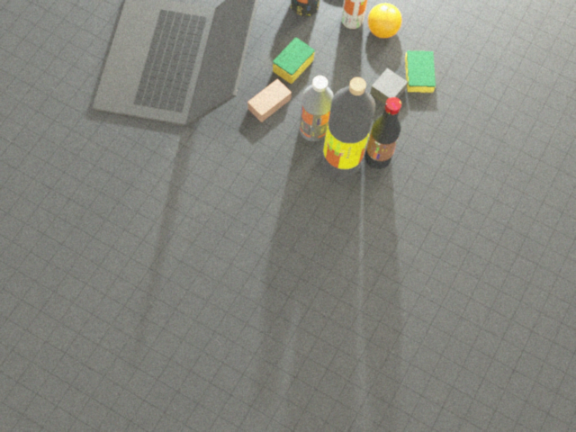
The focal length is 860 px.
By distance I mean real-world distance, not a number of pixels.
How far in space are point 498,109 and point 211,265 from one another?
0.756 m

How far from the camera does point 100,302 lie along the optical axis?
1.764 metres

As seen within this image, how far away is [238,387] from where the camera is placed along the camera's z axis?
5.599ft

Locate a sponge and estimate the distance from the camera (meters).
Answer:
(293, 60), 1.968 meters

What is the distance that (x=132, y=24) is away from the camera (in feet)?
6.639

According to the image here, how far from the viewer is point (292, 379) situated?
5.634ft

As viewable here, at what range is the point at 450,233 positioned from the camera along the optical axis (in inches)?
73.09

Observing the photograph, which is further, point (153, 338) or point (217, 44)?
point (217, 44)

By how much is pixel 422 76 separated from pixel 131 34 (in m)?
0.683

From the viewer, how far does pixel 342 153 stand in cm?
180.0

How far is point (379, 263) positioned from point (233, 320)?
0.331 m

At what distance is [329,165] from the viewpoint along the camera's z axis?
73.80 inches

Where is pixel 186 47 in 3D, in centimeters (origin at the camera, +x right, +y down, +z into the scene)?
(-23.6, -39.3, 200.4)

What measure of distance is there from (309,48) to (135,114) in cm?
42.5

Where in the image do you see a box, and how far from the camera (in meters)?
(388, 86), 1.955 meters

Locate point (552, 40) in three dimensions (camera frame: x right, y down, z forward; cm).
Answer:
(63.4, -42.3, 206.8)

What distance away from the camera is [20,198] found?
6.067 ft

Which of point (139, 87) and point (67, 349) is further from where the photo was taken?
point (139, 87)

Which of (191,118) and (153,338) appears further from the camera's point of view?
(191,118)
